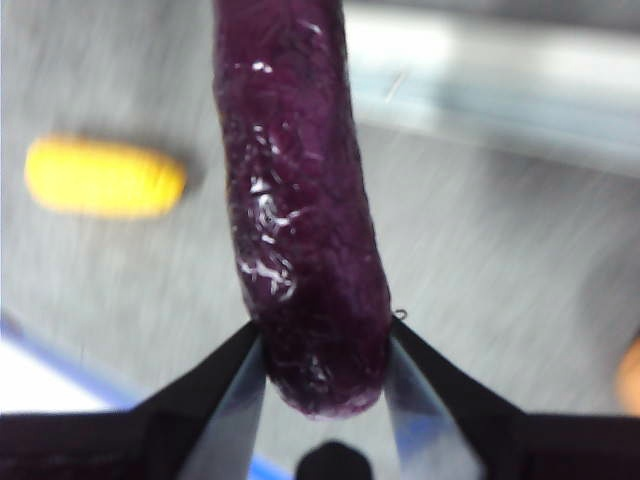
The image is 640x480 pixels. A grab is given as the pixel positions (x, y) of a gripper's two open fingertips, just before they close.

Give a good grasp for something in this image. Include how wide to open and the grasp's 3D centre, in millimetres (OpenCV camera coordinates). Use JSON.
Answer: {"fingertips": [[119, 224], [120, 132]], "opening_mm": 66, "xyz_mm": [-149, -42, 324]}

